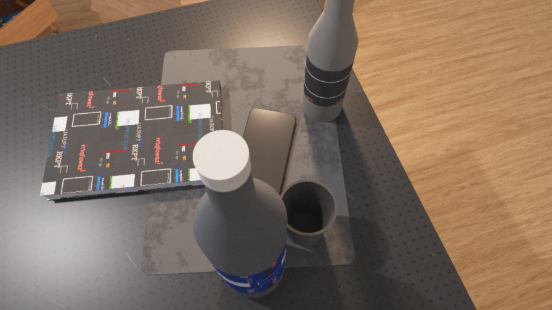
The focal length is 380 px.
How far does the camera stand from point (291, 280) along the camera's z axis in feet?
1.525

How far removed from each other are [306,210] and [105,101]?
0.336 metres

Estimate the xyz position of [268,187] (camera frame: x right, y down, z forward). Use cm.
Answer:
(-0.6, 2.6, 30.3)

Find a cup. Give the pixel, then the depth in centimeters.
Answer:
(308,210), 49.2 centimeters

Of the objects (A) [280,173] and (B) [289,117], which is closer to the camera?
(A) [280,173]

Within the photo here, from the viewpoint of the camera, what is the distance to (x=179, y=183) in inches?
20.20

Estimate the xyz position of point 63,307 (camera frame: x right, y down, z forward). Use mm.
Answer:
(-252, 181, 452)

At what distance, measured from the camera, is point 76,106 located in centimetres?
56.1

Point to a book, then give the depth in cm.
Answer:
(129,139), 53.5 cm

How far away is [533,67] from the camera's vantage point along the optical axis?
1.709 meters

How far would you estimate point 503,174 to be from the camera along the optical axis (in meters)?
1.471

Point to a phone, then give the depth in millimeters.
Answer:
(269, 144), 541 millimeters

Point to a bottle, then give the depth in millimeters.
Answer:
(238,217), 253 millimeters

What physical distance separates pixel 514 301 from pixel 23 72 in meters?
1.492

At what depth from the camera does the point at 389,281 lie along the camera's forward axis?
0.464 metres

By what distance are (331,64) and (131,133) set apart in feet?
0.961

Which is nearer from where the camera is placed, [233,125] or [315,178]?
[315,178]

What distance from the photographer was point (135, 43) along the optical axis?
0.641m

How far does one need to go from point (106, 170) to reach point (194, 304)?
213 millimetres

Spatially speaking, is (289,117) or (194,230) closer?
(194,230)

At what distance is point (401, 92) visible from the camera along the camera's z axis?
1651mm
